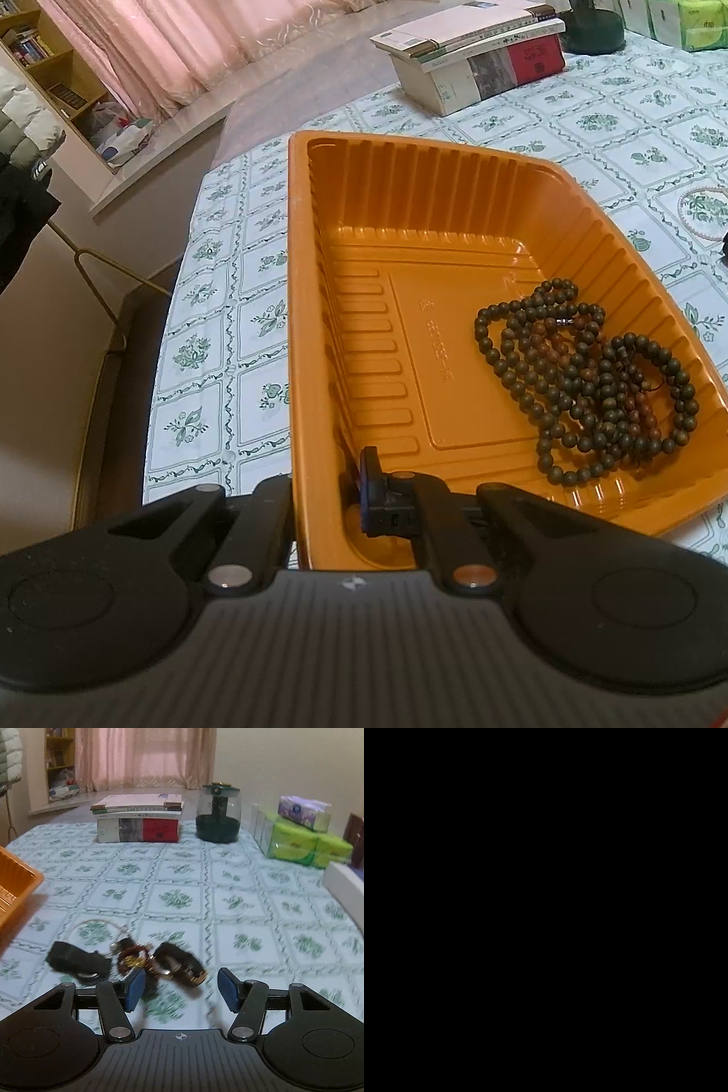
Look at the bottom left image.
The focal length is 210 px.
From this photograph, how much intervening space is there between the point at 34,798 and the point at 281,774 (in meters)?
1.90

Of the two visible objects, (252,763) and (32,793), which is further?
(32,793)

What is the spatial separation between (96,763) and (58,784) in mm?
437

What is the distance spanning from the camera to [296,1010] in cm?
6.1

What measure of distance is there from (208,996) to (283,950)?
119 mm

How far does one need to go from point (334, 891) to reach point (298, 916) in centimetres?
14.1

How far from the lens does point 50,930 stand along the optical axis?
25.5 centimetres

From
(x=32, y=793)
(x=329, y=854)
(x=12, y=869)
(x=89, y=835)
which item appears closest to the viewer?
(x=12, y=869)

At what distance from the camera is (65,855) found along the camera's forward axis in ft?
1.48

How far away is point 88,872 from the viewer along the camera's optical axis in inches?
15.03

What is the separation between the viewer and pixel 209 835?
0.53 m

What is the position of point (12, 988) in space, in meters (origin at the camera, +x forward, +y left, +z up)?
(0.174, 0.202, -0.090)

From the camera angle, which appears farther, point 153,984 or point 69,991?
point 153,984

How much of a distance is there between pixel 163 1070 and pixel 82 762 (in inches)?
96.01

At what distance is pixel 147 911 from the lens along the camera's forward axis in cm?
29.9

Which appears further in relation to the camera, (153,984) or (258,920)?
(258,920)

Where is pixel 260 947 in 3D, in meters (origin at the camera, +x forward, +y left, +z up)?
(0.247, -0.099, -0.046)

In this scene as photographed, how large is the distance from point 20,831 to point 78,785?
0.82 meters

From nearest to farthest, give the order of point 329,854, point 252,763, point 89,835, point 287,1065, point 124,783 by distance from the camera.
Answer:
point 287,1065 → point 329,854 → point 89,835 → point 252,763 → point 124,783

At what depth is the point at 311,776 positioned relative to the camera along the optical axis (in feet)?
3.29

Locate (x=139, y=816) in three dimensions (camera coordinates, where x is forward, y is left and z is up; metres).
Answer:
(0.479, 0.105, 0.235)

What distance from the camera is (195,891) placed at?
33.9 cm

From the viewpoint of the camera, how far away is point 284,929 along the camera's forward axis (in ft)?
0.90
